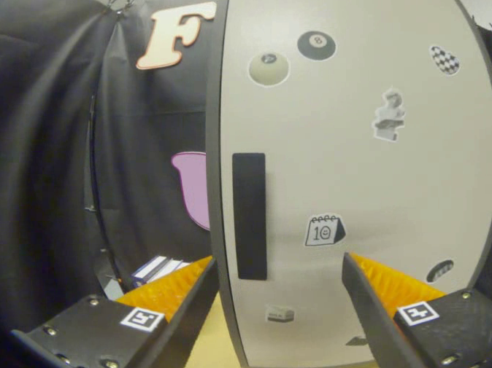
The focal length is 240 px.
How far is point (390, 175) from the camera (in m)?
0.232
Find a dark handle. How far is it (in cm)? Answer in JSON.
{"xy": [248, 165], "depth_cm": 22.8}
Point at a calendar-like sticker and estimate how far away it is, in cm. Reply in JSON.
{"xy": [325, 232], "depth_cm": 24.1}
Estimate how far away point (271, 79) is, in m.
0.233
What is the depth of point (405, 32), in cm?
21.8
